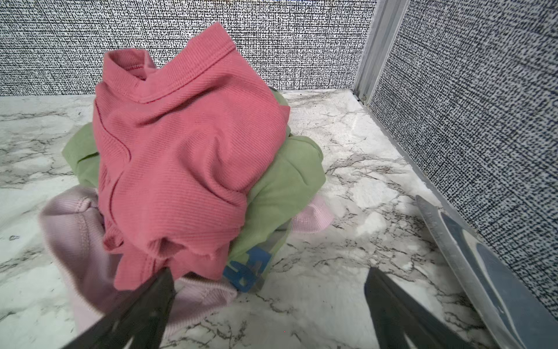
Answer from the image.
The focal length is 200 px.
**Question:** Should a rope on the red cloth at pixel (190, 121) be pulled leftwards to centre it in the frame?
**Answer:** No.

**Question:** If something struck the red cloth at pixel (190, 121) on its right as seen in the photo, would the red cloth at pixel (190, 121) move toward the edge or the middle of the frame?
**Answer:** The edge.

